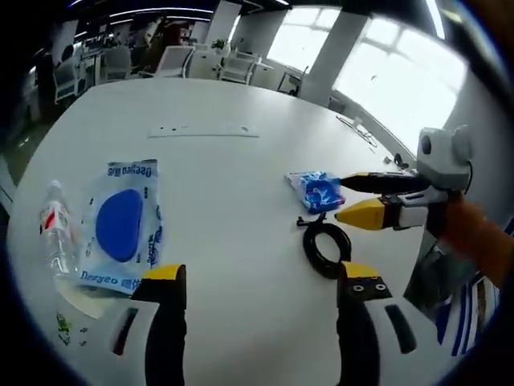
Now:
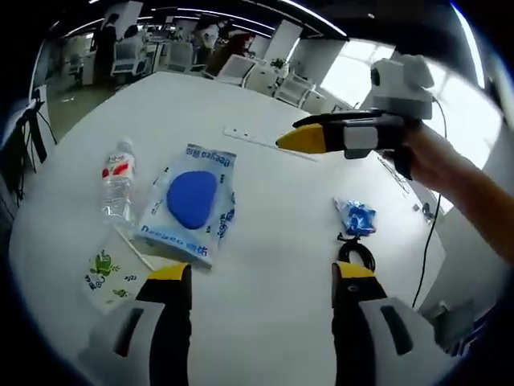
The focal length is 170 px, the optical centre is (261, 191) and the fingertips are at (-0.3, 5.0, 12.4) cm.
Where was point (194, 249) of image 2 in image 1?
[129, 285]
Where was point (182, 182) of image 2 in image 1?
[107, 211]
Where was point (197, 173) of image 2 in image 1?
[121, 194]
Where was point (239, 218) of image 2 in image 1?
[169, 235]
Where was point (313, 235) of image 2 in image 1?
[267, 226]
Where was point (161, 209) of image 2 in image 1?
[94, 248]
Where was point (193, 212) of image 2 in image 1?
[123, 242]
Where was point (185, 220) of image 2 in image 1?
[116, 254]
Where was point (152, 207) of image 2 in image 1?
[85, 249]
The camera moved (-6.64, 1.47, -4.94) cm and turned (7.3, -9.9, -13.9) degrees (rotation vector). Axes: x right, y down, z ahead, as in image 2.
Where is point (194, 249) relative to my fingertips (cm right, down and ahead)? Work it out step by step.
Same point in image 1: (129, 285)
Lens distortion: too large to triangulate
Estimated depth ≈ 18.4 cm
Right of the camera ≈ -8.1 cm
Down from the camera ≈ 7.0 cm
Offset = (right, down, depth) - fingertips = (-8.1, 7.0, 18.4) - (-0.3, 5.0, 12.4) = (-7.8, 2.0, 6.0) cm
Between the fingers? no
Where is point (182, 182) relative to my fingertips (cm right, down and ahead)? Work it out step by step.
Same point in image 1: (107, 211)
Lens distortion: too large to triangulate
Estimated depth ≈ 24.6 cm
Right of the camera ≈ -12.4 cm
Down from the camera ≈ -1.3 cm
Offset = (right, down, depth) - fingertips = (-12.4, -1.3, 24.6) - (-0.3, 5.0, 12.4) = (-12.1, -6.3, 12.2) cm
Between the fingers? no
